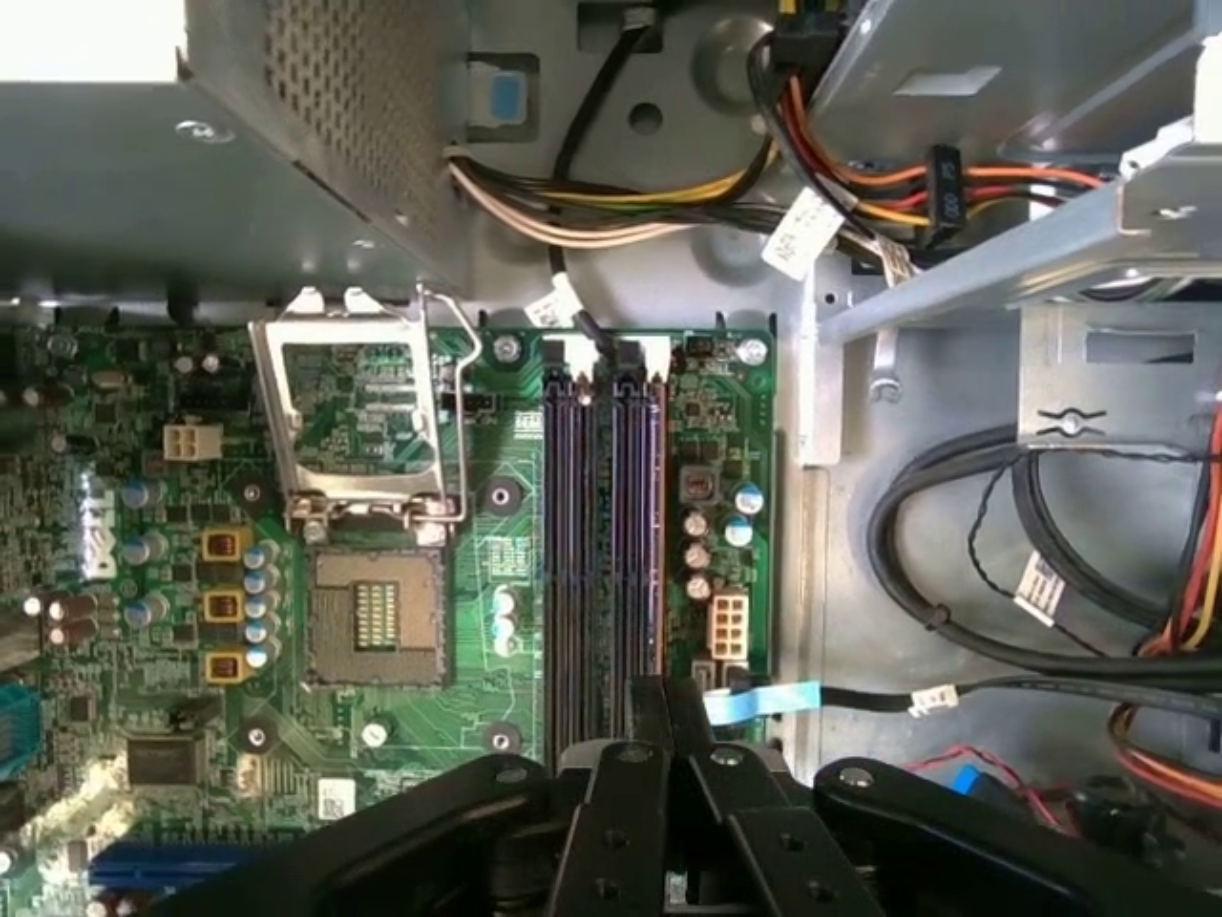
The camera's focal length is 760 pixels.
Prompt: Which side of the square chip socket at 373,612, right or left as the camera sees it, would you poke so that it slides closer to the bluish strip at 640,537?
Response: left

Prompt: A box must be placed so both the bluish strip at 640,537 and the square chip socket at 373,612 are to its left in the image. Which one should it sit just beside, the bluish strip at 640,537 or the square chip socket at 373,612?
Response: the bluish strip

